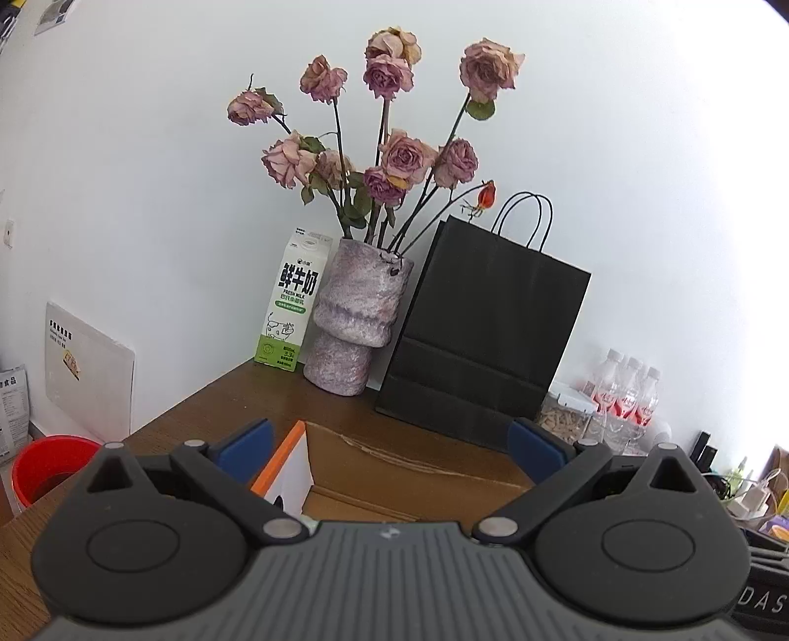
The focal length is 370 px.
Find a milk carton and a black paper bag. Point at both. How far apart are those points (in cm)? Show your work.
Milk carton: at (300, 272), depth ~ 57.5 cm
Black paper bag: at (494, 308), depth ~ 55.6 cm
Offset across the image ~ 31.1 cm
Depth offset = 57.5 - 55.6 = 1.9 cm
Straight-line distance = sqrt(offset across the image**2 + depth offset**2) = sqrt(31.1**2 + 1.9**2) = 31.2 cm
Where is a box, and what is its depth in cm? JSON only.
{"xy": [324, 475], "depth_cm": 32.5}
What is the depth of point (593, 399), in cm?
61.5
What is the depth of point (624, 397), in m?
0.622
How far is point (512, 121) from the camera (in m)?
0.599
